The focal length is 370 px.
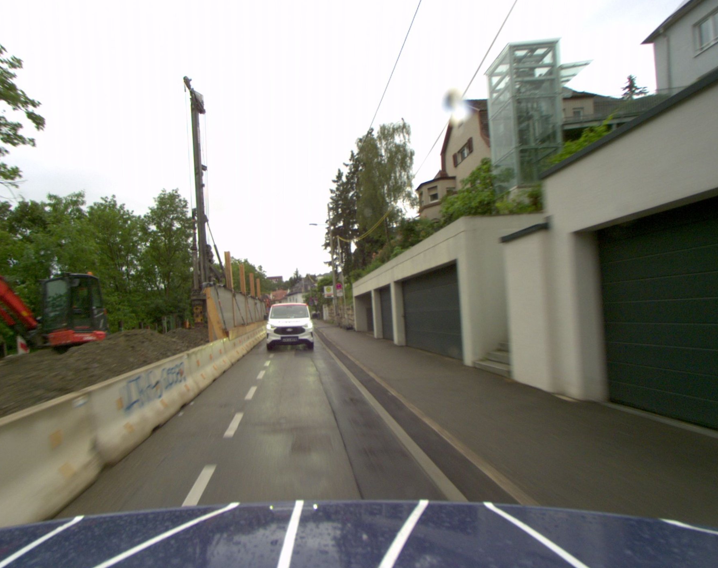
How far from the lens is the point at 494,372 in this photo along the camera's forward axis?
24.9 feet

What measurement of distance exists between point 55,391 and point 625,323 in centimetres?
708

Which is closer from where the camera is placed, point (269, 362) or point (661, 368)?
point (661, 368)

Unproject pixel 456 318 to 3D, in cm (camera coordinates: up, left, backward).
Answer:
(-88, -222, -930)

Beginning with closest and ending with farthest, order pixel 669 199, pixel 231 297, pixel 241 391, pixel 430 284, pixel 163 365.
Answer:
1. pixel 669 199
2. pixel 163 365
3. pixel 241 391
4. pixel 430 284
5. pixel 231 297

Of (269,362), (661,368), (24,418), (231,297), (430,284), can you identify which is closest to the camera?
(24,418)

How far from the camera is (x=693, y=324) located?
4.21m

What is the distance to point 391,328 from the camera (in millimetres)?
15413

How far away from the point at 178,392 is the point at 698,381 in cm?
681

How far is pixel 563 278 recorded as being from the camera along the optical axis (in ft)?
18.0

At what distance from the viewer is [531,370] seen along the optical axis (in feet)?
19.4

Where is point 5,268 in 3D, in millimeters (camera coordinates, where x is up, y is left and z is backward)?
(830, 17392, -15627)

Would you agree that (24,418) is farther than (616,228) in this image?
No

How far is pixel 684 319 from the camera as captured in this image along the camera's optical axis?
4.30m

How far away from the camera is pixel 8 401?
3343mm

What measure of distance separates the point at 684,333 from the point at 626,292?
0.81m

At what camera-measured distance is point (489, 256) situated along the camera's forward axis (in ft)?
26.5

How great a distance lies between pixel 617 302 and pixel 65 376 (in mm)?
7308

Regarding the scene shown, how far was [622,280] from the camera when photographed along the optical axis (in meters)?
5.00

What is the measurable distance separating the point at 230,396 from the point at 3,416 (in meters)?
4.13

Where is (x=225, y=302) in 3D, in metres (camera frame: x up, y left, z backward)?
(-0.68, 4.98, -12.87)

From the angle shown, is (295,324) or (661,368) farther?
(295,324)

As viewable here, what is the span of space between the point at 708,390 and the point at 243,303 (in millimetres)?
16364
